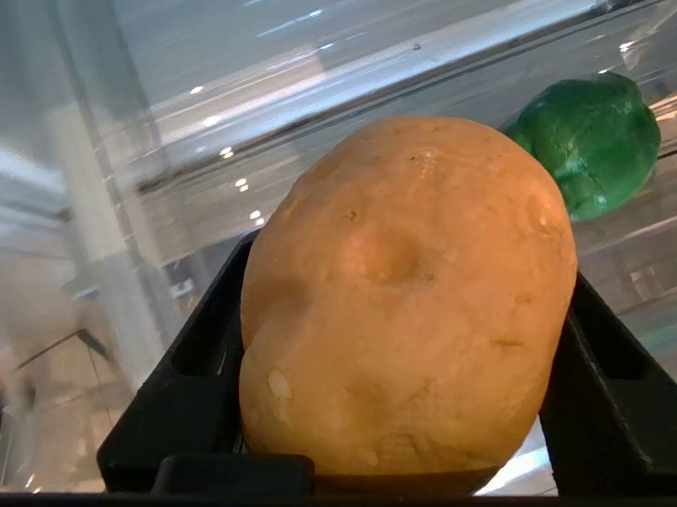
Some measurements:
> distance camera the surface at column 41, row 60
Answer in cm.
I'd estimate 25.1 centimetres.
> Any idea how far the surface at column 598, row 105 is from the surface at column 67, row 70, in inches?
Estimated: 11.1 inches.
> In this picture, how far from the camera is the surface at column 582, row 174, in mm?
215 millimetres, roughly.
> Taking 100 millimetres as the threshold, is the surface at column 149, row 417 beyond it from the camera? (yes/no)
no
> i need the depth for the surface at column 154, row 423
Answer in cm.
Close to 7.0 centimetres.
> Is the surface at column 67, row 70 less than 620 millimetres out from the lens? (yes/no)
yes
